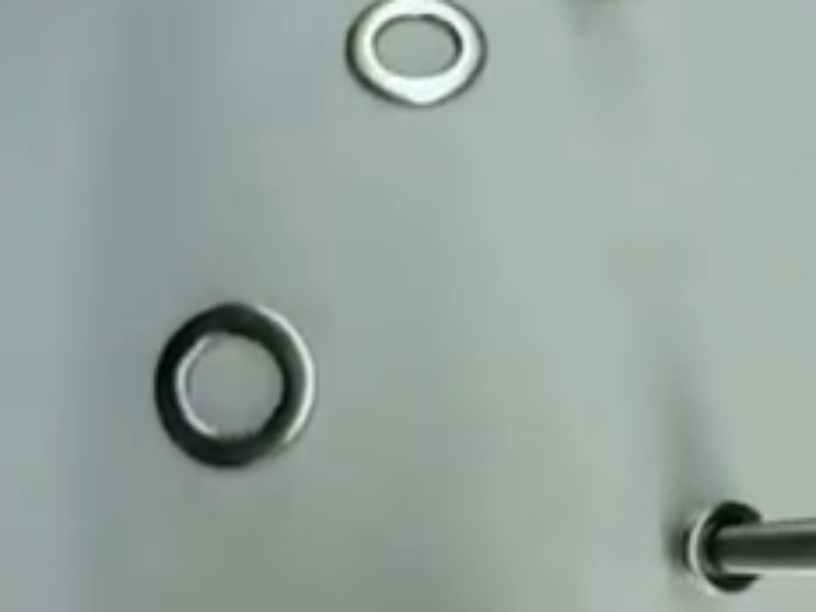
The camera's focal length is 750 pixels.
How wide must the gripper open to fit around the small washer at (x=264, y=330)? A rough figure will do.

Approximately 3 centimetres

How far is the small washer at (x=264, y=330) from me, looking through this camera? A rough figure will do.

Approximately 16 centimetres

